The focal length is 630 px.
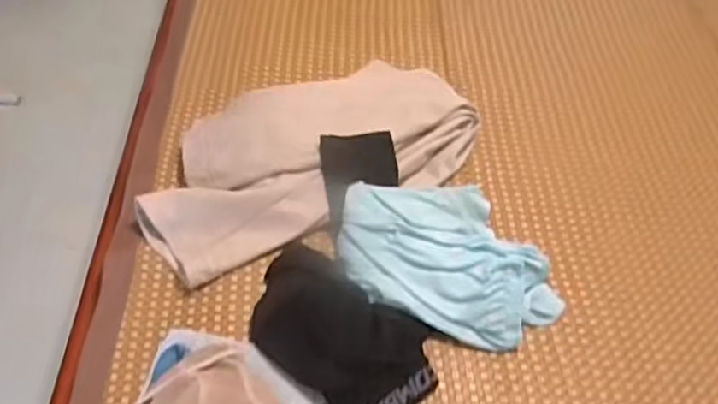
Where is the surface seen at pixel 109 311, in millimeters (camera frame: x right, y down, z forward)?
(-347, 153, 881)

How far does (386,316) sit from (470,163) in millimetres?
334

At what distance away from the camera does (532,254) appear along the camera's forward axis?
881 millimetres

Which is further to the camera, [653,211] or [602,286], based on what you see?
[653,211]

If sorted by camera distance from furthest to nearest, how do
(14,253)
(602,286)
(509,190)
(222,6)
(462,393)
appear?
1. (14,253)
2. (222,6)
3. (509,190)
4. (602,286)
5. (462,393)

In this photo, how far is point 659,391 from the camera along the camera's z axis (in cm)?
81.5

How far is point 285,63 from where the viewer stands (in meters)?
1.19

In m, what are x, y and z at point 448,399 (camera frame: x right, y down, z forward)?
(0.112, 0.246, 0.790)

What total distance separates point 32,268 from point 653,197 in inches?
66.44

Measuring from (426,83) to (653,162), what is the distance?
1.355ft

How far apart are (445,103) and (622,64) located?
458mm

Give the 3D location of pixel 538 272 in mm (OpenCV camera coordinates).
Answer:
(247, 97, 870)

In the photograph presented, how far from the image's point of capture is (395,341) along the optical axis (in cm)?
80.8

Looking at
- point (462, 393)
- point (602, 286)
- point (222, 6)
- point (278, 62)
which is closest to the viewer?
point (462, 393)

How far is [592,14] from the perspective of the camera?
1.36 m

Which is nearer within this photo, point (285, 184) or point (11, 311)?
point (285, 184)

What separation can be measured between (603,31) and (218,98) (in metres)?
0.81

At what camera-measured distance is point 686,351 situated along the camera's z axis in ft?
2.80

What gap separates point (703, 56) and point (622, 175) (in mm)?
423

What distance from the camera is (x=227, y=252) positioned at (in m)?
0.89

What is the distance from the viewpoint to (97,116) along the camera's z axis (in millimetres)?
1931

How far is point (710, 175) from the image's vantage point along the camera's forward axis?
107.5 centimetres

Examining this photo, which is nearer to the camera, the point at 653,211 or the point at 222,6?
the point at 653,211
